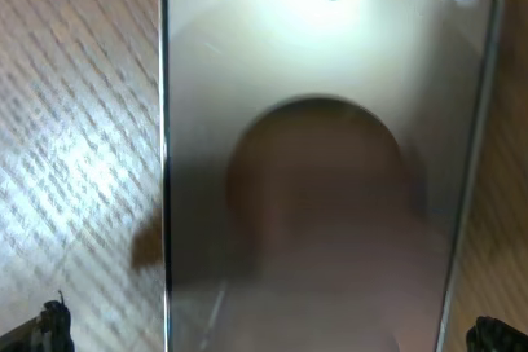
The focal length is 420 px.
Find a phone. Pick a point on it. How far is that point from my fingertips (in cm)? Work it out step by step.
Where the fingertips would meet: pixel (276, 341), depth ≈ 9.5 cm
Phone: pixel (326, 62), depth ≈ 10.6 cm
Ahead = object depth - fingertip depth = 10.6 - 9.5 = 1.1 cm
Right of the fingertips ≈ 1.3 cm
Down from the fingertips ≈ -6.7 cm
Distance = sqrt(ahead^2 + right^2 + down^2) = sqrt(1.1^2 + 1.3^2 + (-6.7)^2) = 6.9 cm
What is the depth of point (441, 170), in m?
0.115
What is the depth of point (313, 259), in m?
0.120
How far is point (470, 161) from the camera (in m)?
0.114
